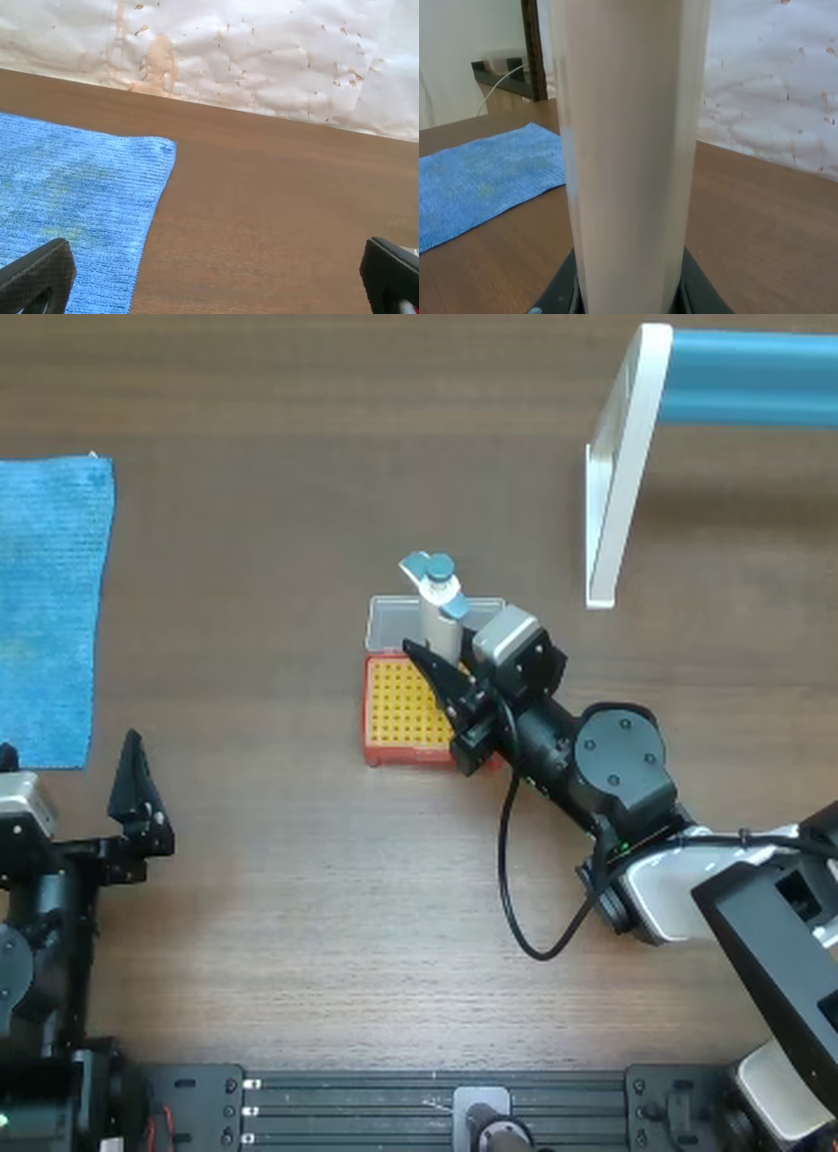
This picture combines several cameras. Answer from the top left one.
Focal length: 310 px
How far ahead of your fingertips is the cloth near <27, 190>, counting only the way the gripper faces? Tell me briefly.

Still 193 millimetres.

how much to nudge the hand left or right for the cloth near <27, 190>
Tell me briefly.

Approximately 213 millimetres left.

